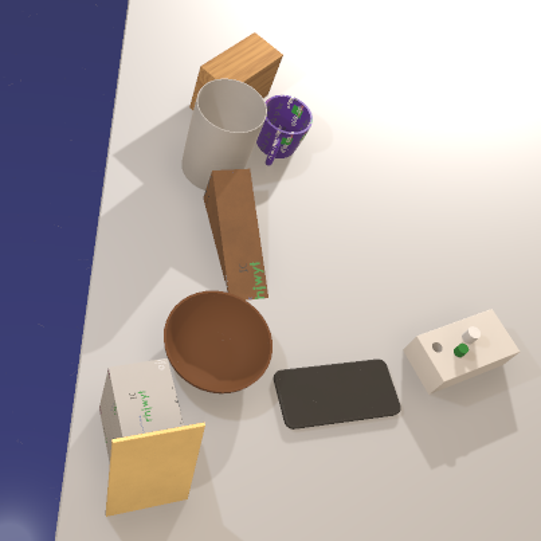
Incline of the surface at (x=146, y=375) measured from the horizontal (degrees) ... 0
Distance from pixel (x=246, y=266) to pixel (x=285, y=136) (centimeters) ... 20.2
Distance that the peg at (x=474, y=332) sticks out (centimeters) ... 1.6
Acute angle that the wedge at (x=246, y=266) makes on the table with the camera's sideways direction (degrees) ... 75
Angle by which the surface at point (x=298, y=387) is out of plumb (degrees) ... 90
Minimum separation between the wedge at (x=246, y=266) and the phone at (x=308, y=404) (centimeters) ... 10.0
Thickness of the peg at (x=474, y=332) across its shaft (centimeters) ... 1.6
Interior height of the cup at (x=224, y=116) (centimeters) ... 11.9
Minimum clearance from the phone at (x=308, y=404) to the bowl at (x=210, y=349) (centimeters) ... 2.7
